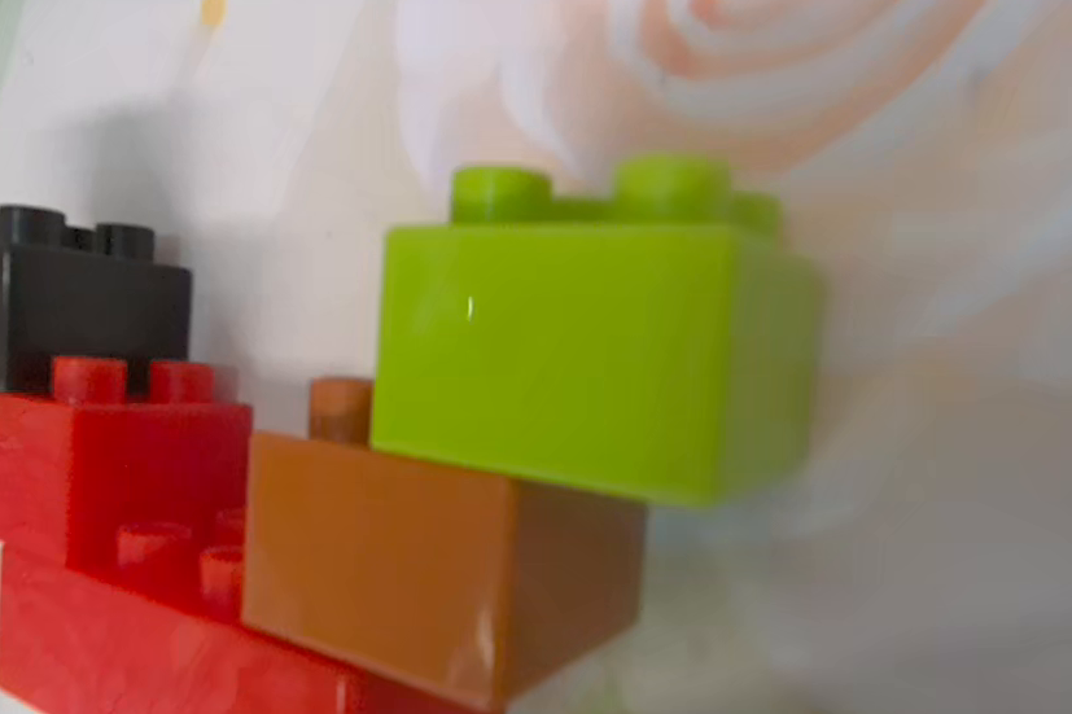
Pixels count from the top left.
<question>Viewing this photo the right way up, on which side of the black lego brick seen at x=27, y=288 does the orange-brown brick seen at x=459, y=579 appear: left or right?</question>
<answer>Right</answer>
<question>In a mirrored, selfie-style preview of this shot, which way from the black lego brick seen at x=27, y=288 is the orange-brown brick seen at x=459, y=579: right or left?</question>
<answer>Left</answer>
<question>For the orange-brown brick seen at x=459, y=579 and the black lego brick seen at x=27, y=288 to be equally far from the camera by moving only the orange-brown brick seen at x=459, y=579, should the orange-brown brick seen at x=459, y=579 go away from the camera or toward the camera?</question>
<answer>Away from the camera</answer>
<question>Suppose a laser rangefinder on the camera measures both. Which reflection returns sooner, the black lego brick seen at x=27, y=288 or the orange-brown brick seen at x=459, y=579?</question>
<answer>The orange-brown brick</answer>
